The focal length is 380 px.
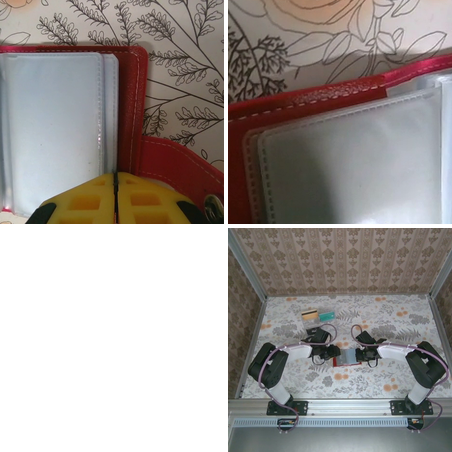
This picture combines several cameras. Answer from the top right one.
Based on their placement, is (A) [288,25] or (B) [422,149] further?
(B) [422,149]

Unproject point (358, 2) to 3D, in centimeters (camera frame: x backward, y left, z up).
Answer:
(-9.9, -0.5, 2.9)

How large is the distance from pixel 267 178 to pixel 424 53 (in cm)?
6.5

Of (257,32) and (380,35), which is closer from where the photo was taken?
(257,32)

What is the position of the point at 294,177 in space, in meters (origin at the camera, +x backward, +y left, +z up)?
(-0.089, 0.011, -0.015)

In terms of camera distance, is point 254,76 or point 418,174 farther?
point 418,174

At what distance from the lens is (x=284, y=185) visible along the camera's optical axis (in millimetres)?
89

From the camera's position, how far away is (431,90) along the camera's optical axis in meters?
0.111

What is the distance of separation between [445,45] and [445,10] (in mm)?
11

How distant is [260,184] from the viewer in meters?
0.086

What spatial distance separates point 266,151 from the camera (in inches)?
3.29

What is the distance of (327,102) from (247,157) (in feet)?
0.078

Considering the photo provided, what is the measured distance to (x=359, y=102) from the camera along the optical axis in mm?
98

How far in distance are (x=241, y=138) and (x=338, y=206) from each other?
0.033 m

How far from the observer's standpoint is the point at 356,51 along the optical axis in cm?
10.3

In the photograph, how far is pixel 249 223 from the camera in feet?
0.289

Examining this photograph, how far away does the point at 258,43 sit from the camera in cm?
8.5

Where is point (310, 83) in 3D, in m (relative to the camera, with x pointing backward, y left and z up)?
(-0.096, 0.008, 0.007)

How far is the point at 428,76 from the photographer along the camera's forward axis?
0.379 ft

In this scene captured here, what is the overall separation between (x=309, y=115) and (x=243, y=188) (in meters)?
0.023
